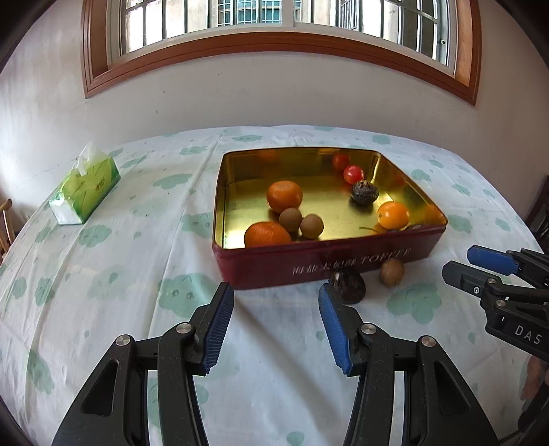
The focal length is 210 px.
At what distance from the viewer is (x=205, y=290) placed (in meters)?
0.172

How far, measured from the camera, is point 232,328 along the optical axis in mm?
148

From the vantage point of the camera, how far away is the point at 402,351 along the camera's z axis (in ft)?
0.192

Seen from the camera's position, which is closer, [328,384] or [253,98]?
[328,384]

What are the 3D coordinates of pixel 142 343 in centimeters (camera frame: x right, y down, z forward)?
(-5.4, 4.8, 6.4)

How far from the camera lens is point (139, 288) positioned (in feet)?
0.552

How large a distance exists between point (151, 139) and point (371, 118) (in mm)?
683

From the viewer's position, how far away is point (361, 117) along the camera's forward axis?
599 millimetres

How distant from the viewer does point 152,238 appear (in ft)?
0.714

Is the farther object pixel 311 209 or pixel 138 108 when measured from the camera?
pixel 138 108

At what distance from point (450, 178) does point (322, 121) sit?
1.379ft

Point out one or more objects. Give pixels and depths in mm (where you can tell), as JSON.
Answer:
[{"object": "green tissue pack", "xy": [84, 193]}, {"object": "cloud-patterned tablecloth", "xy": [112, 275], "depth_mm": 176}, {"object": "dark wrinkled fruit", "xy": [365, 192], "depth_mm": 255}, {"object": "small brown fruit", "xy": [391, 272], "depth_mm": 166}, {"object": "red tomato", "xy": [353, 173], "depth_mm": 288}]

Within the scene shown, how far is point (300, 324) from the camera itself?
0.497ft

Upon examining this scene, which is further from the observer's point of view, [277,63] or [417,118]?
[417,118]

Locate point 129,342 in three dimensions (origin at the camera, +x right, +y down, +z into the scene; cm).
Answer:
(-5.7, 4.6, 5.9)

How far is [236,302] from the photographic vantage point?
16.6cm

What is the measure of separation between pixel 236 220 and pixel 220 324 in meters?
0.161

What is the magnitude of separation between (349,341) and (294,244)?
8.7cm
